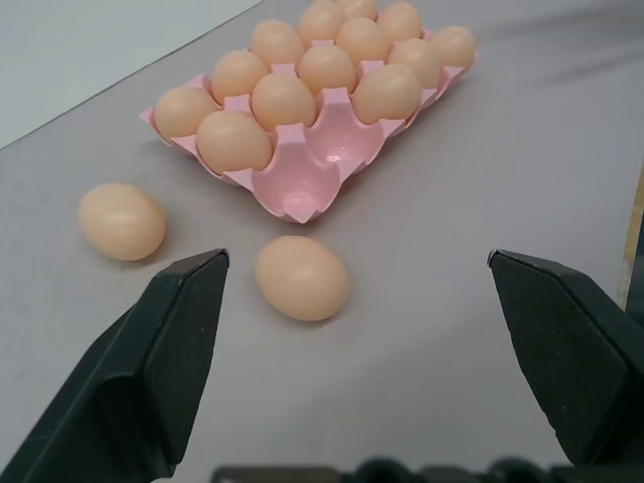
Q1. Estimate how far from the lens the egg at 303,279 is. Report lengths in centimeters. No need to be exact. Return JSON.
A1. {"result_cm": 18}

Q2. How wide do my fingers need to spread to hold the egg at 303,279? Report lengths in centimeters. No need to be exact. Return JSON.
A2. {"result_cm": 5}

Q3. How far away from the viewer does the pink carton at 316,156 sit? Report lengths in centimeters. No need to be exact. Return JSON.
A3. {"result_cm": 24}

